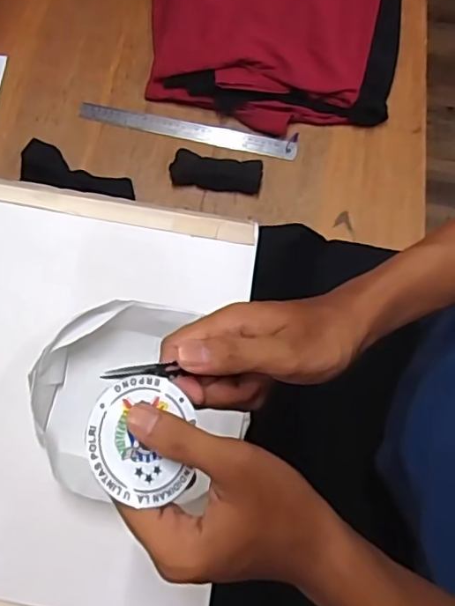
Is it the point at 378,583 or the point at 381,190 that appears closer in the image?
the point at 378,583

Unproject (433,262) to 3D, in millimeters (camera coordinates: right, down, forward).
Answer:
(139, -30, 390)

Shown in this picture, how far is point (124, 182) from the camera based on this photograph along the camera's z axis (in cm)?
76.2

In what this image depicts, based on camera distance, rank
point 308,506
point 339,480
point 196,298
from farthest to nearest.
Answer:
point 339,480, point 196,298, point 308,506

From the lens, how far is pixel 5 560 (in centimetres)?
52.8

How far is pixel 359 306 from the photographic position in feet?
1.22

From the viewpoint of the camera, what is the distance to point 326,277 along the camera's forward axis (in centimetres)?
71.6

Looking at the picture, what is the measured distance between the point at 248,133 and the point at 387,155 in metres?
0.20

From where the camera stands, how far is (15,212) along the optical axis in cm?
57.3

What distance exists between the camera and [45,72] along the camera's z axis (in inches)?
30.98

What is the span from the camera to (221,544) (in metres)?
0.31

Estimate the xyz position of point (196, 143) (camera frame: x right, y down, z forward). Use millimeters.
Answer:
(-45, -233, 781)

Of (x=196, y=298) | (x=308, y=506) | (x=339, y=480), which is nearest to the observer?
(x=308, y=506)

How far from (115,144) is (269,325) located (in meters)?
0.53

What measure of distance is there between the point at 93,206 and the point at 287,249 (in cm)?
25.4

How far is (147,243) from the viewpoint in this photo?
1.901 feet

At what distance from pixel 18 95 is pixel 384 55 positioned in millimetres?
562

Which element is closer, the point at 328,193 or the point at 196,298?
the point at 196,298

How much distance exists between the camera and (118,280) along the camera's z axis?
57.8 cm

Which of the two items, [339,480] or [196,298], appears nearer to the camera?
[196,298]

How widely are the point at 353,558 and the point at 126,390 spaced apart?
149 millimetres

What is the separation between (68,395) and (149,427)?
0.25 m

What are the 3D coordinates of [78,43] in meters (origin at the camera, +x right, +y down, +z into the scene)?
(-0.236, -0.410, 0.811)
